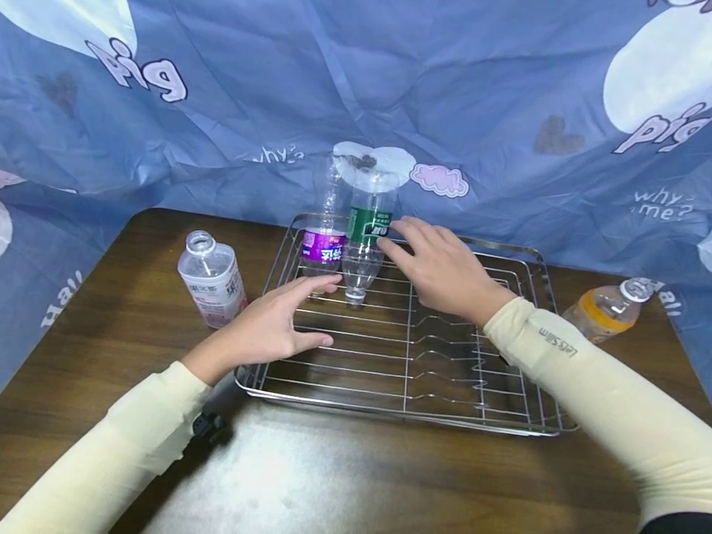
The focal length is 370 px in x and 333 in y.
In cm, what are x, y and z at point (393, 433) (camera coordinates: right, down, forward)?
(5.0, 24.7, 49.8)

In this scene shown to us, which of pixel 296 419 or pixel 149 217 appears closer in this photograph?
pixel 296 419

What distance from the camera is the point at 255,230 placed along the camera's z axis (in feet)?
2.31

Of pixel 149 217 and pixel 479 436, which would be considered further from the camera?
pixel 149 217

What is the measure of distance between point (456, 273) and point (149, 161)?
458mm

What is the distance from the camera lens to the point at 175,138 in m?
0.51

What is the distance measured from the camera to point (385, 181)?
1.801ft

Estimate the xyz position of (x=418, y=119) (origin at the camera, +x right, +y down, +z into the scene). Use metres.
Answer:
(0.073, -0.191, 0.434)

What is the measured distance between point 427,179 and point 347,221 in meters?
0.14

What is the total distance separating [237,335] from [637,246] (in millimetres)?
682

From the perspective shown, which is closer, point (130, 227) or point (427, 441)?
point (427, 441)

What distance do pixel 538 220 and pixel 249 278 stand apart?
48.5 centimetres

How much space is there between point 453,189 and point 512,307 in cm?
24.3

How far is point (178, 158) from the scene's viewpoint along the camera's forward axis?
20.98 inches

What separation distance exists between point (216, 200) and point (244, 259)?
141mm

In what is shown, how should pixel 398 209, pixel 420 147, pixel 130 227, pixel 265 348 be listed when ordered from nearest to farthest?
pixel 265 348 → pixel 420 147 → pixel 398 209 → pixel 130 227

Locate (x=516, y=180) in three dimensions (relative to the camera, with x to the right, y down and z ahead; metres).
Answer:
(0.216, -0.129, 0.500)

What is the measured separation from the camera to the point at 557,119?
1.460 feet

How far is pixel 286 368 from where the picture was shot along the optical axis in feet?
1.78

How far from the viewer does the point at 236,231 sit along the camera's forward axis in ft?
2.29

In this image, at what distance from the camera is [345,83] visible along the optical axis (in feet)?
1.24

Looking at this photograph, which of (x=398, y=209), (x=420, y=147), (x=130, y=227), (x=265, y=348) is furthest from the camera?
(x=130, y=227)

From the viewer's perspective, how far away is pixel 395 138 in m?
0.47
